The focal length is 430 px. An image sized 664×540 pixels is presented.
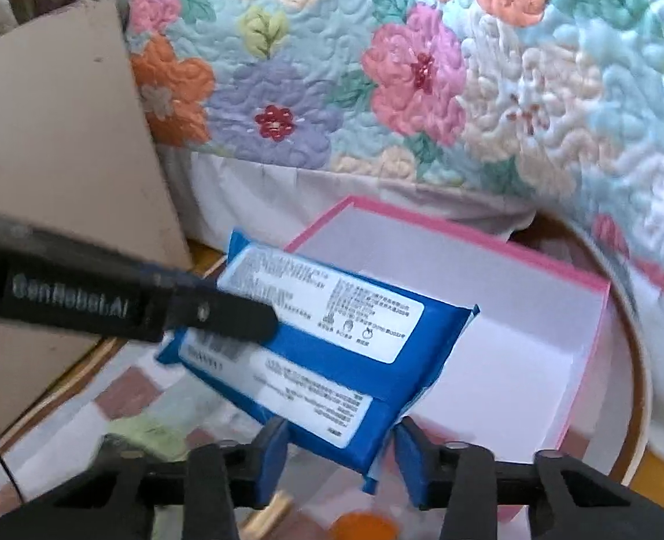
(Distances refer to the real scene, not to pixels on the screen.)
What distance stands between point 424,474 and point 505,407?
314 mm

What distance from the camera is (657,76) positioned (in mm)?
203

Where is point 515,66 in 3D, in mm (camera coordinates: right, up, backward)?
(137, 160, -286)

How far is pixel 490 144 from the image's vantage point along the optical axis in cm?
36.1

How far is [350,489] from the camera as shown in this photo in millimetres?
328

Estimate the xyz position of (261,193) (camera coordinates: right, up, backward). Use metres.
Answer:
(-0.088, 0.096, -0.534)

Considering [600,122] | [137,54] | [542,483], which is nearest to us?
[542,483]

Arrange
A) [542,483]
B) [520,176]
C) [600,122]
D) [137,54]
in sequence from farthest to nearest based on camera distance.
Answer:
[137,54], [520,176], [600,122], [542,483]

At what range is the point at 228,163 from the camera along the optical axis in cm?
52.9

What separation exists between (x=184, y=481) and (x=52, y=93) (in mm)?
423

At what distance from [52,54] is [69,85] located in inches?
1.63

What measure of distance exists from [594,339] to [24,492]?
0.563m

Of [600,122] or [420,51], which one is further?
[420,51]

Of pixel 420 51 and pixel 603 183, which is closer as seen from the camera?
pixel 603 183

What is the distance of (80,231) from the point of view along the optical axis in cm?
42.4

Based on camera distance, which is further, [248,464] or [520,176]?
[520,176]

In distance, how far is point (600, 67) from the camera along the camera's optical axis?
0.231 m

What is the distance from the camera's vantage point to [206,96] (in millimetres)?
476

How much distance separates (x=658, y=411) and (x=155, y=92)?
2.134 ft

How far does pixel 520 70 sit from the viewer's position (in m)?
0.284

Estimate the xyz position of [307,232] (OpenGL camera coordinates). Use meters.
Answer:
(-0.023, 0.036, -0.417)

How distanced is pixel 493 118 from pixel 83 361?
0.518m

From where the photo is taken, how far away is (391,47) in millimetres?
413
